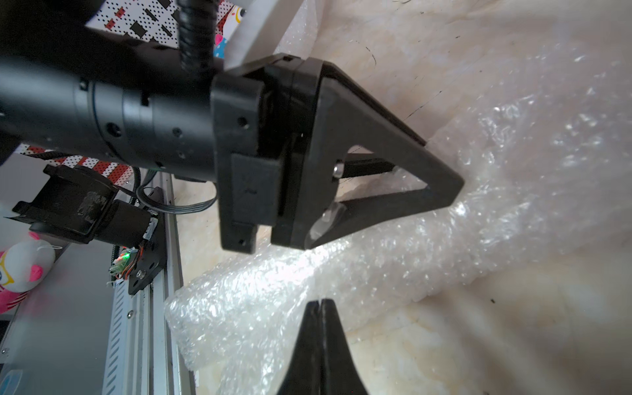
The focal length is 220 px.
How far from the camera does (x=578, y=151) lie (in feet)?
0.330

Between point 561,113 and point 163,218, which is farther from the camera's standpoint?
point 163,218

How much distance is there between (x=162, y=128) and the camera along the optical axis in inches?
3.57

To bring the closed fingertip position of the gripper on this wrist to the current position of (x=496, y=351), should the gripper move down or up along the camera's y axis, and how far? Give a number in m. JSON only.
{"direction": "down", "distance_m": 0.031}

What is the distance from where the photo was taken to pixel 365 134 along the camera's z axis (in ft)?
0.272

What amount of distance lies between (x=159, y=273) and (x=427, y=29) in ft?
1.549

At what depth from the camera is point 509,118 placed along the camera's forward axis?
110 mm

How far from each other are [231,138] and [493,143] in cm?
12.4

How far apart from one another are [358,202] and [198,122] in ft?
0.254

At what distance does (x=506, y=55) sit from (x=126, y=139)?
0.929ft

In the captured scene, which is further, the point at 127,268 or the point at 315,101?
the point at 127,268

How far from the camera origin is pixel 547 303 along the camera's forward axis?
0.121m

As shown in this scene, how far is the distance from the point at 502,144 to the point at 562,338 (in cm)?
9.9

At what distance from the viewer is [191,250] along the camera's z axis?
0.316 m

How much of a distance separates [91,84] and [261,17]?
7.2 cm

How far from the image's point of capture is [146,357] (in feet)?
0.861

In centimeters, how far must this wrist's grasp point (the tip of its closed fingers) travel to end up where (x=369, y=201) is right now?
5.5

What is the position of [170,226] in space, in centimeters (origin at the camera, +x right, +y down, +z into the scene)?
(-24.3, 5.0, 36.3)

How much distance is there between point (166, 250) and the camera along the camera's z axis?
1.102 ft

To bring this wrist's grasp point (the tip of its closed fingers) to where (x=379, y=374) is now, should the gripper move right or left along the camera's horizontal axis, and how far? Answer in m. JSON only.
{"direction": "right", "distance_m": 0.039}

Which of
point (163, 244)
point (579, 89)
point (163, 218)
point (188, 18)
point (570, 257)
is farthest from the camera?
point (163, 218)

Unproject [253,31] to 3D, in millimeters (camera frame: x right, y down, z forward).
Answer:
(-23, -55, 79)

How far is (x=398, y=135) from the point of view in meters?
0.087

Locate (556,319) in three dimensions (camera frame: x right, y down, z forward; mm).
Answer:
(126, 62, 117)

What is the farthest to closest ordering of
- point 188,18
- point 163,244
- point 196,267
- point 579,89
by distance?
point 163,244
point 196,267
point 579,89
point 188,18

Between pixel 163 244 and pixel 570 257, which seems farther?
pixel 163 244

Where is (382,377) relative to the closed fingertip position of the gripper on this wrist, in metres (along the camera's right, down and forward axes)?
(0.042, 0.061, 0.049)
